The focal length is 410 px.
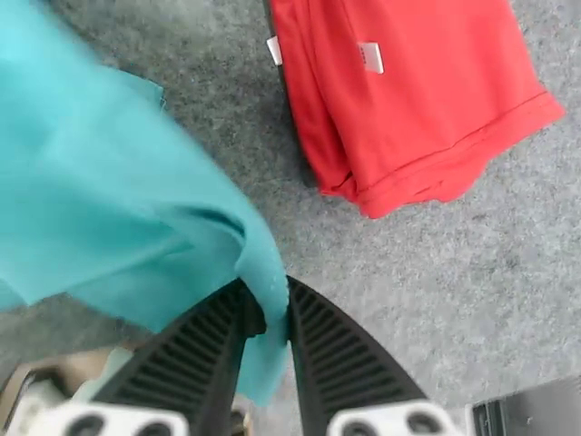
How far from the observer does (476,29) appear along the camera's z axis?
9.49 inches

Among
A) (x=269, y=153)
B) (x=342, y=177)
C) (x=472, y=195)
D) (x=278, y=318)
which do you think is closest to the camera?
(x=278, y=318)

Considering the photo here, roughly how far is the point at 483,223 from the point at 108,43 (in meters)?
0.272

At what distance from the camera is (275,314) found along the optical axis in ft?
0.399

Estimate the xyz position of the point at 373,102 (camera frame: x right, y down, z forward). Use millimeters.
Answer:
(38, -60, 211)

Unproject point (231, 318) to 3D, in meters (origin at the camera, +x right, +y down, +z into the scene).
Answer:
(-0.018, 0.027, 0.109)

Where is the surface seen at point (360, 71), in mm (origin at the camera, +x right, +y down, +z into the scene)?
(31, -73, 204)

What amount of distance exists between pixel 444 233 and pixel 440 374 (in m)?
0.103

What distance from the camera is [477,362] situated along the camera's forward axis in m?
0.309

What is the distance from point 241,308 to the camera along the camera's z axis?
0.117m

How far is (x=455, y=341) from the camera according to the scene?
0.302m

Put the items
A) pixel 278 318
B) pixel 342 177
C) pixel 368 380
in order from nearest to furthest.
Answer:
pixel 368 380
pixel 278 318
pixel 342 177

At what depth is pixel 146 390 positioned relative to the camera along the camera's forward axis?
0.082 metres

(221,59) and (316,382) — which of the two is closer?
(316,382)

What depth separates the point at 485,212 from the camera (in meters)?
0.304

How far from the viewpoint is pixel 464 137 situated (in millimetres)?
244

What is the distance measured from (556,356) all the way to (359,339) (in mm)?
310

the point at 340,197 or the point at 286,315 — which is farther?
the point at 340,197

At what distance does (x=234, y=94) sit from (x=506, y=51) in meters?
0.163

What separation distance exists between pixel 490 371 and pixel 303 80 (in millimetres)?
256

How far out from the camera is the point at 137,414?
2.88 inches

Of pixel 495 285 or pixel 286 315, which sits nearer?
pixel 286 315
